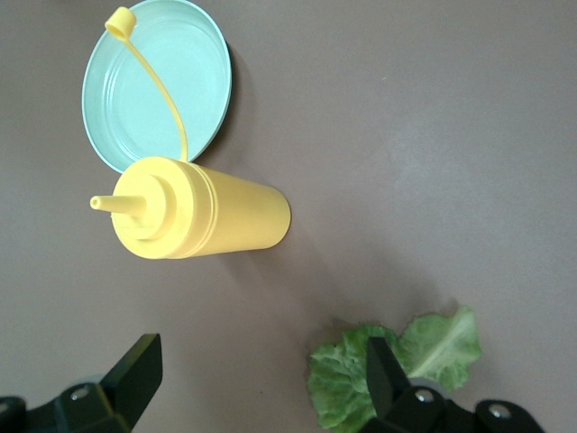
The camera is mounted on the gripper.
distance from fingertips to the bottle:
8.3 cm
